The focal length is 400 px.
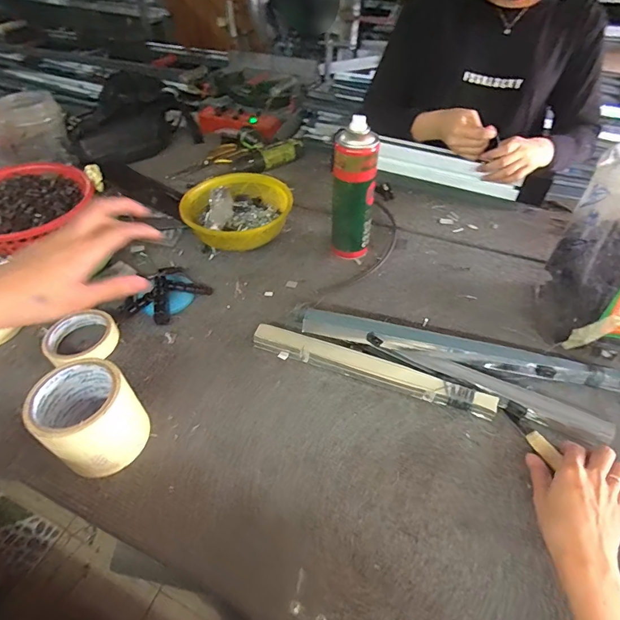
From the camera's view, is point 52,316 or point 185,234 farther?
point 185,234

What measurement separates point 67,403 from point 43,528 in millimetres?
1204

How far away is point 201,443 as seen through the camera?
463 millimetres

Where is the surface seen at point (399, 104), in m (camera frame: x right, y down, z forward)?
(0.206, -0.474, 0.916)

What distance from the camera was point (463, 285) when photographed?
2.091 feet

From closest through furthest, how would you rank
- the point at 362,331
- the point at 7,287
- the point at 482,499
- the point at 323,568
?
the point at 7,287, the point at 323,568, the point at 482,499, the point at 362,331

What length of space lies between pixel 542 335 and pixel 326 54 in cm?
183.0

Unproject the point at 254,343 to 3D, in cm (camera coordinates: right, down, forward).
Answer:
(-7.7, 4.7, 55.3)

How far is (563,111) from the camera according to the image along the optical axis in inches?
33.95

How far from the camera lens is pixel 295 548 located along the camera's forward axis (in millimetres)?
384

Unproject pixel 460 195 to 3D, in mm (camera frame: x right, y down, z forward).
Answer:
(318, -241, 839)

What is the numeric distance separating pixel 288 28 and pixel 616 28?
139.2 cm

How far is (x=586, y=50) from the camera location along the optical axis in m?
0.78

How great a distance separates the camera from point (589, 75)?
2.663 feet

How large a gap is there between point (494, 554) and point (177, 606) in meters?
1.14

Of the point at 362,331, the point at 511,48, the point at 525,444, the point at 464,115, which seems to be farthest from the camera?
the point at 511,48

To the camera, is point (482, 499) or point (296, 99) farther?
point (296, 99)

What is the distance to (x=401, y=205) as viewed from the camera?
807 millimetres

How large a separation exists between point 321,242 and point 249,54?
1.78m

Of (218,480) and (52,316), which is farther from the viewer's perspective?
(218,480)

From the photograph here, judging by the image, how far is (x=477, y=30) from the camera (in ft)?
2.62

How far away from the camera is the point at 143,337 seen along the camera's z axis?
572 mm

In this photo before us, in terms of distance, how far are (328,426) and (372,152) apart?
38.1 cm
